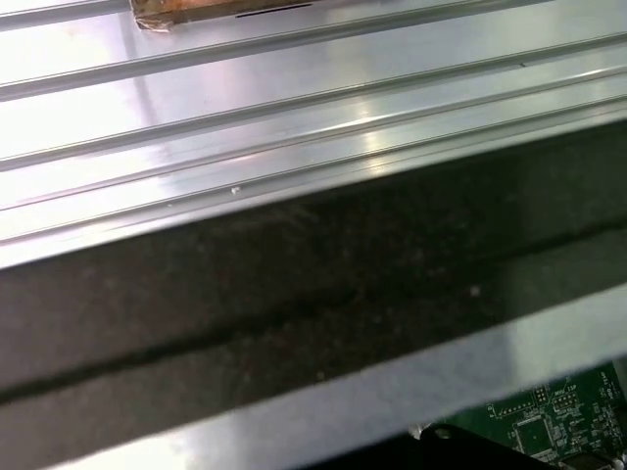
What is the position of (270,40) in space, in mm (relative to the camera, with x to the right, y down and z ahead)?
(-24, -113, 218)

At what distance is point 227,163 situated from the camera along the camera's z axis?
0.209 m

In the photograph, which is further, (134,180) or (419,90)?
(419,90)

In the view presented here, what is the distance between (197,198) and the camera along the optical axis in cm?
20.5

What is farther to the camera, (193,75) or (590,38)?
(590,38)

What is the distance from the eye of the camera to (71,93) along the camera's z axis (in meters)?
0.201

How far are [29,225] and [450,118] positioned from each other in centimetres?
23.5

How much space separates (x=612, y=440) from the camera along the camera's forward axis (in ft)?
0.587

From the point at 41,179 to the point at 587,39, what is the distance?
0.331 metres

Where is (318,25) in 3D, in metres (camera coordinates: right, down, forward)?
(0.003, -0.124, 0.222)

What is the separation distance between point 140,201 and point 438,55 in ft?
0.625

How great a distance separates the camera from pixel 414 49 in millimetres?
229

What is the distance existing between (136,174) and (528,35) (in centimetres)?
24.9

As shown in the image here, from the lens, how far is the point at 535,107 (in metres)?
0.235

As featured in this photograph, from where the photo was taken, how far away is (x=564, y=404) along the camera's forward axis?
0.179m

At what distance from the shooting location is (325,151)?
216 millimetres

